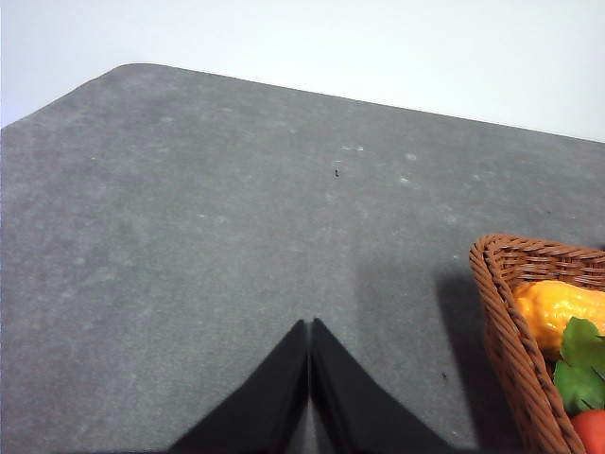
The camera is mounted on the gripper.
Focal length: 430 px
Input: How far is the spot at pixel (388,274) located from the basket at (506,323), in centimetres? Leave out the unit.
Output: 13.2
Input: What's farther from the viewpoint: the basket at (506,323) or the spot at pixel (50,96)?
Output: spot at pixel (50,96)
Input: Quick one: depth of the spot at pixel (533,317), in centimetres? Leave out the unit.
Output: 25.3
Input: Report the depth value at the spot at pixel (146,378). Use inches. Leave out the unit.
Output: 9.4
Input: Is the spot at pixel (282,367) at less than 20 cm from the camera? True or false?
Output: true
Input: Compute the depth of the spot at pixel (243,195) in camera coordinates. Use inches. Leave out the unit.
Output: 16.4
